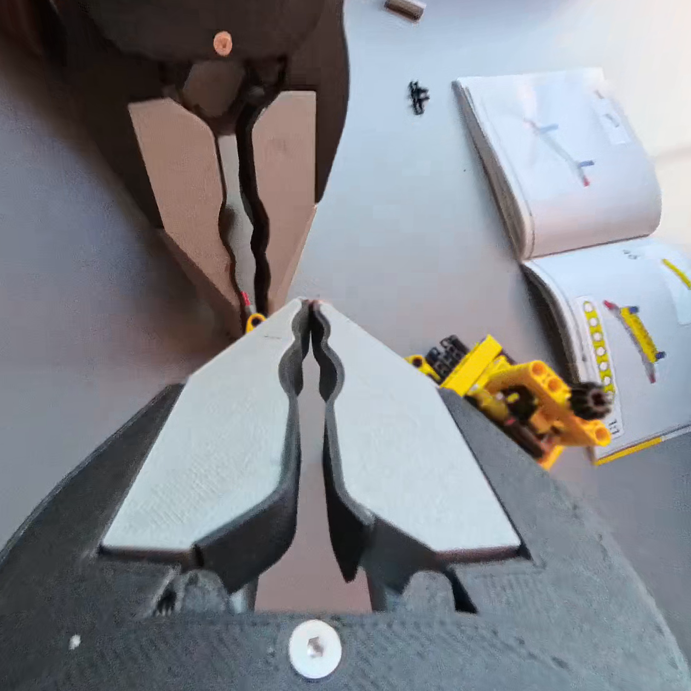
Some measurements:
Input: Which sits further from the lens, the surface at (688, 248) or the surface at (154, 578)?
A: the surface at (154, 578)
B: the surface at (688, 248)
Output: B: the surface at (688, 248)
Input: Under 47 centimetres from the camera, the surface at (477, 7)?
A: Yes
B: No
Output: A: Yes
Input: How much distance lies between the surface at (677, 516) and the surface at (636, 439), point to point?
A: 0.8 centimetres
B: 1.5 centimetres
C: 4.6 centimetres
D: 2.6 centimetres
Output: C: 4.6 centimetres
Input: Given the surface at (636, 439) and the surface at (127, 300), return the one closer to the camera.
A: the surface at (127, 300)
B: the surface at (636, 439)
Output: A: the surface at (127, 300)
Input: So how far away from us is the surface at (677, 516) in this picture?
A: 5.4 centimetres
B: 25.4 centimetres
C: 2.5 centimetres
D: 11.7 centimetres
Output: B: 25.4 centimetres
